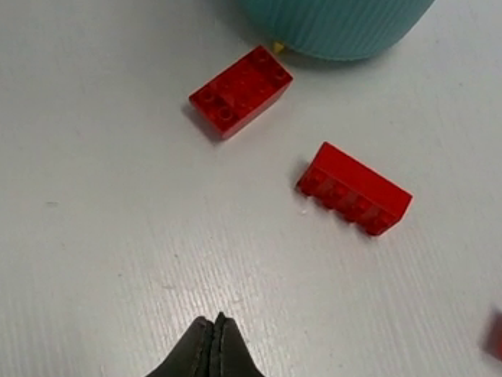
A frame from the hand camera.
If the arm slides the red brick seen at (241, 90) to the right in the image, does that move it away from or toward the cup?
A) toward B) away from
A
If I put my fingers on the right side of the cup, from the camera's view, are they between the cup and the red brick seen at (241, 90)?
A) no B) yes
A
